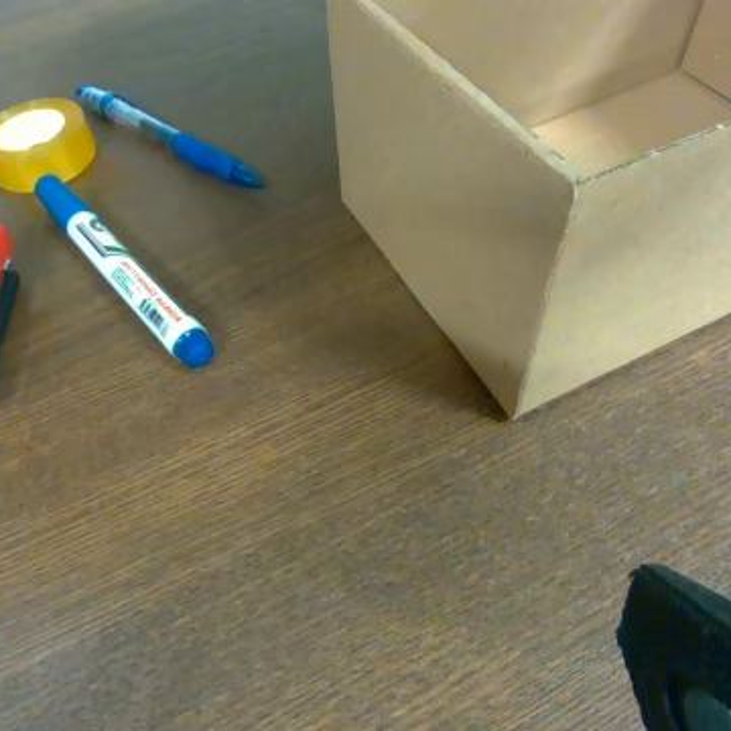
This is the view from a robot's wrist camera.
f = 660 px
Is the blue marker left or right of the gripper, and by how much (cm)? 7.6 left
Relative to the hand, does the blue pen fall on the left or right? left
For the gripper to line up with the blue pen, what vertical move in the gripper's own frame is needed (cm)? 3.1 up
How far does the arm still need to advance before the fingertips are even with the blue pen (cm)? Just the number. 27.6
